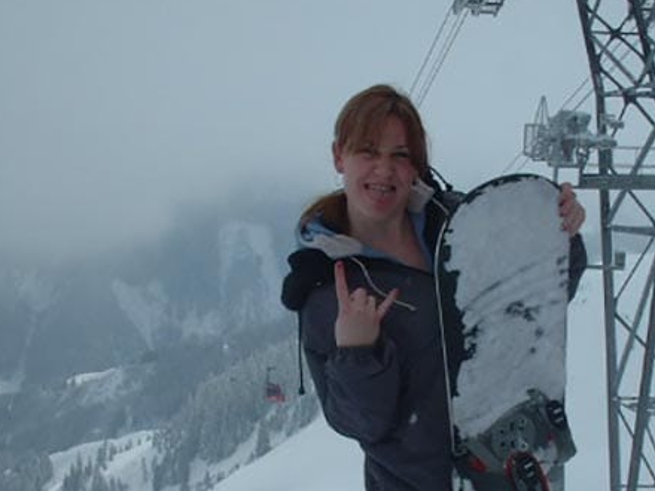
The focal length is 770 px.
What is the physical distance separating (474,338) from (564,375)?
0.38 m

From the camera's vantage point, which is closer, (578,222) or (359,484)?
(578,222)

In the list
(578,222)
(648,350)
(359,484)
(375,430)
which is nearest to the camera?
(375,430)

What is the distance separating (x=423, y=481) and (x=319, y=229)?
0.68 m

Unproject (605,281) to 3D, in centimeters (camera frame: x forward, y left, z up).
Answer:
(892, -319, -43)

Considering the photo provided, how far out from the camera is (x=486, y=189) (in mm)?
2053

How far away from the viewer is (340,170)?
6.48 feet

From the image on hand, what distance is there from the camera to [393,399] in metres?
1.75

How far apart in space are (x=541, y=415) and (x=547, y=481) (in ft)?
0.57

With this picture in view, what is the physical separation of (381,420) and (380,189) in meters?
0.56

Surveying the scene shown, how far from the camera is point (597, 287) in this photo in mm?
63818

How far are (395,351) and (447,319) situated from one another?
21 cm

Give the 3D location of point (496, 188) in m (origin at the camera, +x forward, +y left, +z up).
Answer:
(2.06, -0.45, 0.15)

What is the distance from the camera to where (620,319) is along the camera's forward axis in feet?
28.6

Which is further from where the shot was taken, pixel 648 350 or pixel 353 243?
pixel 648 350

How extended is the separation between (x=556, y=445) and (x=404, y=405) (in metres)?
0.46

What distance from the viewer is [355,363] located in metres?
1.69

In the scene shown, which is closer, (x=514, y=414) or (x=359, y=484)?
(x=514, y=414)

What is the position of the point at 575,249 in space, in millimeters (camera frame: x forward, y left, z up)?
(2165, -691, -13)

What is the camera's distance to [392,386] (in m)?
1.73

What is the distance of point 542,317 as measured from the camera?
2089 millimetres

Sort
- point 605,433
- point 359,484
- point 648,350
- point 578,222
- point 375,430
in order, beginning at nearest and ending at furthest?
point 375,430 → point 578,222 → point 648,350 → point 605,433 → point 359,484

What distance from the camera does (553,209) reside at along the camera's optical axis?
213 centimetres
